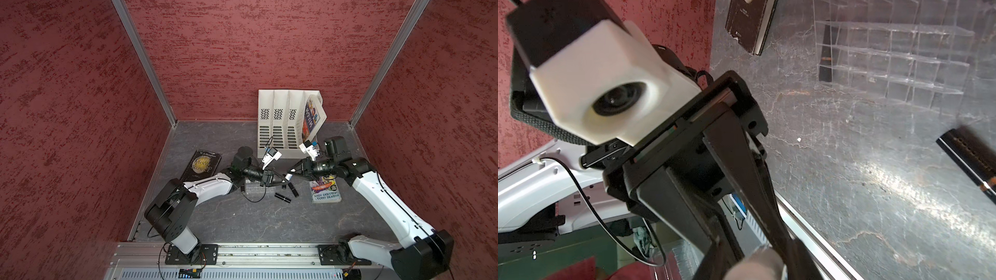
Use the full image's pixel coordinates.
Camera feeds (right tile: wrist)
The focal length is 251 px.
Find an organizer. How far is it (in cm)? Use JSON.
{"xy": [904, 48], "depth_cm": 27.8}
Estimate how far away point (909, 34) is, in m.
0.271
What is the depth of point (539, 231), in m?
0.337
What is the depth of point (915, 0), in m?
0.266
